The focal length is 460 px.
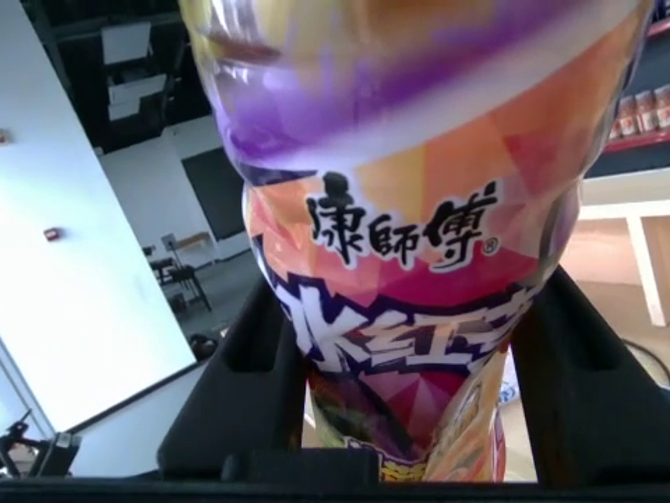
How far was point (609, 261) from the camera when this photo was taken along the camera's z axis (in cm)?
65.1

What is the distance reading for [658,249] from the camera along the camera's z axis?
0.497m

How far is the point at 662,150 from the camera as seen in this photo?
1880 mm

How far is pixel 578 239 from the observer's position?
2.251 feet

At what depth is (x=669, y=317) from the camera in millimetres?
515

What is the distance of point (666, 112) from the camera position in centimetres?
173.4
